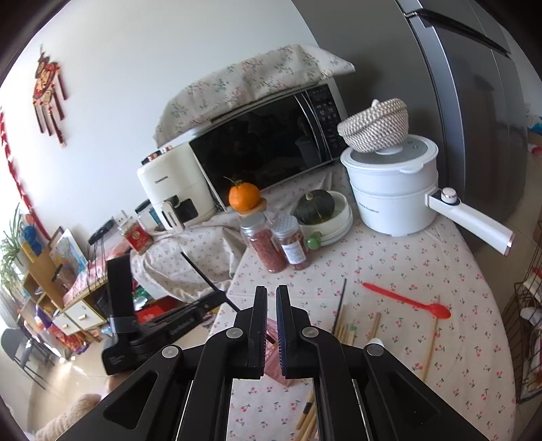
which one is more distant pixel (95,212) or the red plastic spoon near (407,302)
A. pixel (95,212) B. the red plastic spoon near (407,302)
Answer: A
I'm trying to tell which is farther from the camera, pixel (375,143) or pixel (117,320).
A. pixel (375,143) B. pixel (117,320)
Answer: A
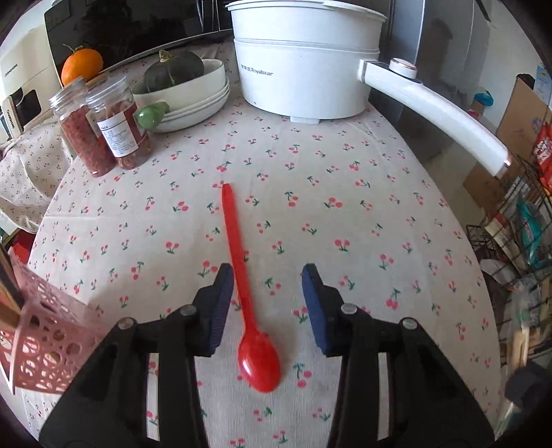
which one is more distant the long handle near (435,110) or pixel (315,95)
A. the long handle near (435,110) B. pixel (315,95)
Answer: B
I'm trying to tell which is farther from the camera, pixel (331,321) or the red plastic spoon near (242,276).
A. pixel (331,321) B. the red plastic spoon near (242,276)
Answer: B
